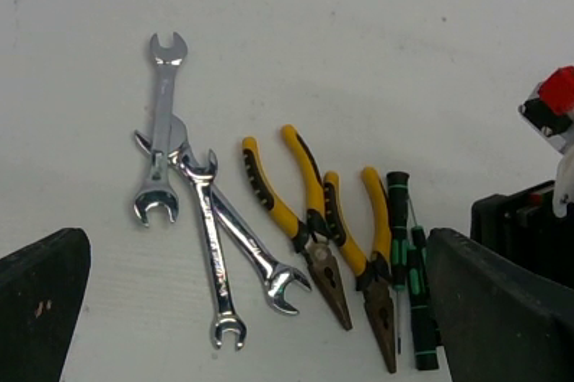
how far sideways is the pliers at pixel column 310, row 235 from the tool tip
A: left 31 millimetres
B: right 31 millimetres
B
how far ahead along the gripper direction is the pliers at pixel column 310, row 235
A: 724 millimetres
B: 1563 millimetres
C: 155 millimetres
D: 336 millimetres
C
